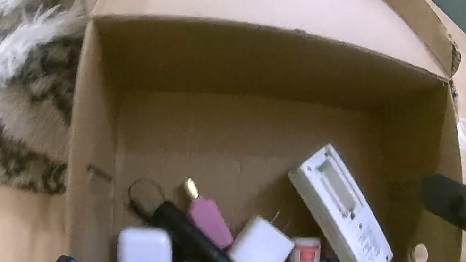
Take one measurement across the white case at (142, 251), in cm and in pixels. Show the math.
True size ≈ 4.2 cm
Edge pixels: (116, 250), (172, 253)
Size in pixels = √((172 − 116)² + (253 − 250)²) = 56 px
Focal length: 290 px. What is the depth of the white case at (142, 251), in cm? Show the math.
Distance from the camera = focal length × true size ÷ size in pixels = 290 × 4.2 ÷ 56 = 21.8 cm
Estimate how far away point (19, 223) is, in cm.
22.7
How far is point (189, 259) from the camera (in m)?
0.21
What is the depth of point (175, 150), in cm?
24.0
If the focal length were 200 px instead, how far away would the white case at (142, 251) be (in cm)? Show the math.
Distance from the camera = focal length × true size ÷ size in pixels = 200 × 4.2 ÷ 56 = 15.0 cm
